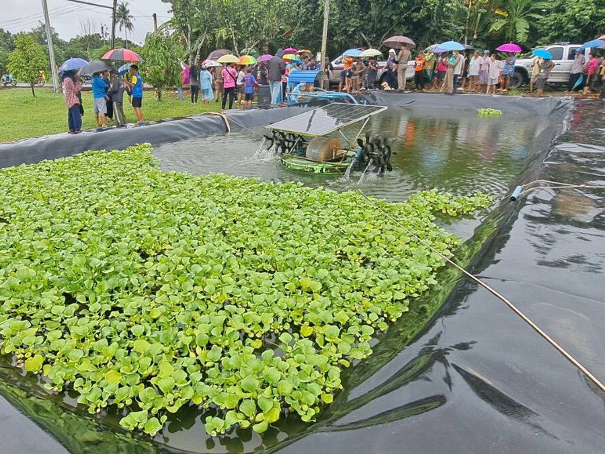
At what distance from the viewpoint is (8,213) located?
5.30 m

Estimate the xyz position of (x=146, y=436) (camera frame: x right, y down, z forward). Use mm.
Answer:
(-893, 1196, 2493)

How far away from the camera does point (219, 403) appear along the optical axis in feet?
8.18

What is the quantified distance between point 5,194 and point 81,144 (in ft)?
10.9

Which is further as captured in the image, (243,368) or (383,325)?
(383,325)

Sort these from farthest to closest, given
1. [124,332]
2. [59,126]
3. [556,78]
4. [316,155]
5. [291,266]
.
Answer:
[556,78] > [59,126] > [316,155] > [291,266] > [124,332]

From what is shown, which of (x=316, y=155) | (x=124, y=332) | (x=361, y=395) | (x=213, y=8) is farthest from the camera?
(x=213, y=8)

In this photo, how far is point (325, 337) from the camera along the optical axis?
3.24m

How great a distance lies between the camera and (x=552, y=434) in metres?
1.99

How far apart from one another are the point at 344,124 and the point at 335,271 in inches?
166

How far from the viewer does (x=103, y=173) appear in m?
6.98

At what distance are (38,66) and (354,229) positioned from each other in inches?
908

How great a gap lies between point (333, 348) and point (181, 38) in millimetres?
27848

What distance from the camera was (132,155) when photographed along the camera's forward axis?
8.45 metres

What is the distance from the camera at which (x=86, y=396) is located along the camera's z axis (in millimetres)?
2637

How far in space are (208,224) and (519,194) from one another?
399 centimetres

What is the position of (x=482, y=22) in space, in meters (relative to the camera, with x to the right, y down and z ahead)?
(9.24, -10.44, 21.98)

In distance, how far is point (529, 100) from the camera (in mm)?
15068

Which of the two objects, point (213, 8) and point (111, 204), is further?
point (213, 8)

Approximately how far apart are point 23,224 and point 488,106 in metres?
15.4

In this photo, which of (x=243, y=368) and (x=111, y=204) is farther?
(x=111, y=204)

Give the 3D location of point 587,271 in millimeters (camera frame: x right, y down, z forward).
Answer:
(2252, 350, 3386)

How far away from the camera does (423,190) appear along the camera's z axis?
702 centimetres
